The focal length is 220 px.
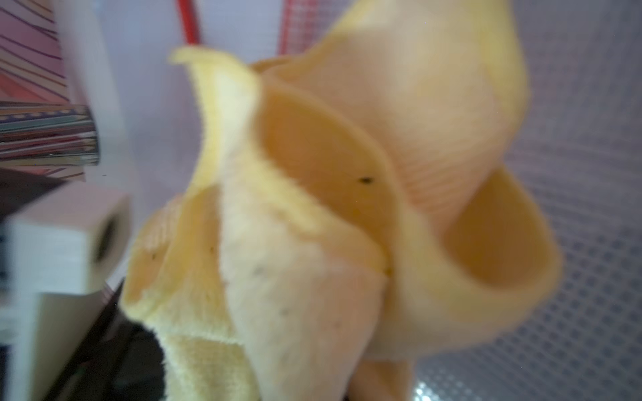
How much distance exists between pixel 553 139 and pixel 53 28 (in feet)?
2.311

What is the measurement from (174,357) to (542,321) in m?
0.114

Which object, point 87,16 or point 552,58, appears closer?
point 552,58

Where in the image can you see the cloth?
(347,208)

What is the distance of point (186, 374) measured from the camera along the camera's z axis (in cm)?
6.9

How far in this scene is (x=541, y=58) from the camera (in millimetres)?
59

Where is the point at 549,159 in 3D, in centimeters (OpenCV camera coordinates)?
(6.7, -1.1, 6.3)

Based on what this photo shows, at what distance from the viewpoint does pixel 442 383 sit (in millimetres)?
94

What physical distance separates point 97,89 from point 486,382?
19.67 inches

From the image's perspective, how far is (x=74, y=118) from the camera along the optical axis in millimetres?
320

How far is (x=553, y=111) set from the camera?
6.0 centimetres

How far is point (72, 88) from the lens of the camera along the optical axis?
1.387 ft

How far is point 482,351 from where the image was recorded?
0.082 metres

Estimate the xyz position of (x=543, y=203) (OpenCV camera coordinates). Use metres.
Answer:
(0.068, 0.001, 0.066)

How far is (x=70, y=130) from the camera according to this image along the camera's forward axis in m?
0.315

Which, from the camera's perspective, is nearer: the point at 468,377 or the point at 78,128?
the point at 468,377

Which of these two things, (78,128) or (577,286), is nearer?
(577,286)
